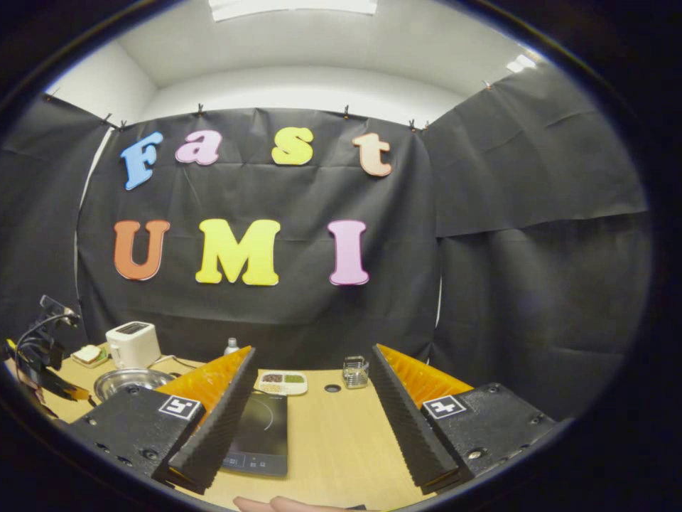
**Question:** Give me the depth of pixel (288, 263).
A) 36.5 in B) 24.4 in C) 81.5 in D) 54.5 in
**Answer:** A) 36.5 in

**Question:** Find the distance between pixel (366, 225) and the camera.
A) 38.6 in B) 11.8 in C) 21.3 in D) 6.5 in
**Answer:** A) 38.6 in

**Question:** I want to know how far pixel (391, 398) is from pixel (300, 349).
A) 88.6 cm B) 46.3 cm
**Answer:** A) 88.6 cm

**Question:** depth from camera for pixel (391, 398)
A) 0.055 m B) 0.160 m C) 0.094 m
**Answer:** C) 0.094 m

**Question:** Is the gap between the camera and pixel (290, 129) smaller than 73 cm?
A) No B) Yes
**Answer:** A) No

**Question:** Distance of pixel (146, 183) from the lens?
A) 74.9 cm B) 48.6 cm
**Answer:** A) 74.9 cm

